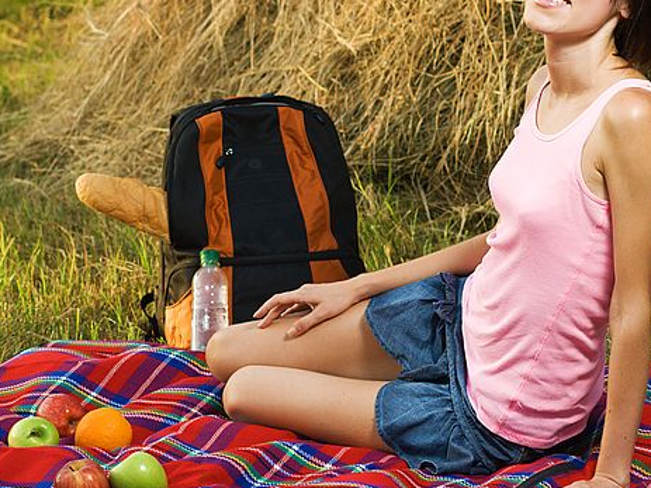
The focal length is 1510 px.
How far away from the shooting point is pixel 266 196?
4389mm

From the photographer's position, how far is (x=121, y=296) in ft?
15.6

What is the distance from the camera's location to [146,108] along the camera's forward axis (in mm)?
6234

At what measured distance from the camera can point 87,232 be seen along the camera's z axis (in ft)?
18.0

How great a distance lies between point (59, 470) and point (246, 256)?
1185 mm

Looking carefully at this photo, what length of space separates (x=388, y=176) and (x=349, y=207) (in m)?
1.02

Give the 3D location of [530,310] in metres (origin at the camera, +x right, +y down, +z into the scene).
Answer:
(0.43, 0.14, 3.16)

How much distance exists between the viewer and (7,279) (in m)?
4.66

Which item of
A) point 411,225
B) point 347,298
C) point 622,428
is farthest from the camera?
point 411,225

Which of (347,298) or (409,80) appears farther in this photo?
(409,80)

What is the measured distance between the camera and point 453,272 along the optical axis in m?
3.64

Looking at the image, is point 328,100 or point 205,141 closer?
point 205,141

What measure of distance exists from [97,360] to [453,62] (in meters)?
2.10

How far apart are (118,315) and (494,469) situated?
5.42 ft

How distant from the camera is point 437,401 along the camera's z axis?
3.38m

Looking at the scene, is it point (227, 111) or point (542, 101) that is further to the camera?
point (227, 111)

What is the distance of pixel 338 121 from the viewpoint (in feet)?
18.4

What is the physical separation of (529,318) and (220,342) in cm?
94

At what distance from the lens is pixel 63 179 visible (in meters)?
6.21

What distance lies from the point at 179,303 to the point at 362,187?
1257 millimetres

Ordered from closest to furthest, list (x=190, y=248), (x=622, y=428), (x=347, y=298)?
(x=622, y=428), (x=347, y=298), (x=190, y=248)

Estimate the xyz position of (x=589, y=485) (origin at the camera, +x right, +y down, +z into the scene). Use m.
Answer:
(0.53, 0.48, 3.02)

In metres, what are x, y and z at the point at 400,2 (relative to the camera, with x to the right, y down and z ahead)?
(0.27, -0.88, 5.53)
